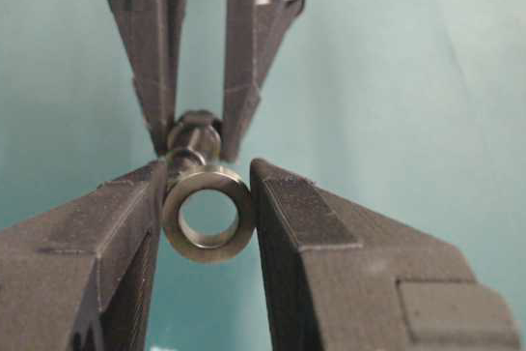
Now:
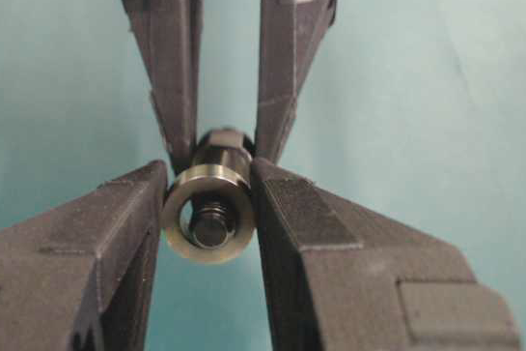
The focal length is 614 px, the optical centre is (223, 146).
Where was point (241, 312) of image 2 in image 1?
[222, 286]
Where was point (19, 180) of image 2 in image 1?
[20, 166]
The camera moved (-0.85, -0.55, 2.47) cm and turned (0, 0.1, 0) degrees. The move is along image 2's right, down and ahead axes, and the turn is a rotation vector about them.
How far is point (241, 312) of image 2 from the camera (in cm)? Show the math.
In image 1: (222, 286)
Lens distortion: small
With the camera's turn undone = (222, 286) rotated by (0, -0.1, 0) degrees = (221, 286)
Parallax in y = 286 - 312 = -26 px
Pixels from centre = 286 - 146 = 140 px
Depth = (focal length · move down - pixels from centre · move ahead) / parallax = (614 · (-0.55) - 140 · 2.47) / (-26) = (-337.7 - 345.8) / (-26) = -683.5 / (-26) = 26.3 cm
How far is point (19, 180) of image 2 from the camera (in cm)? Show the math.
In image 1: (20, 166)
Lens distortion: small
With the camera's turn undone = (20, 166) rotated by (0, -0.1, 0) degrees = (19, 166)
Parallax in y = 166 - 180 = -14 px
Pixels from centre = 166 - 146 = 20 px
Depth = (focal length · move down - pixels from centre · move ahead) / parallax = (614 · (-0.55) - 20 · 2.47) / (-14) = (-337.7 - 49.4) / (-14) = -387.1 / (-14) = 27.7 cm
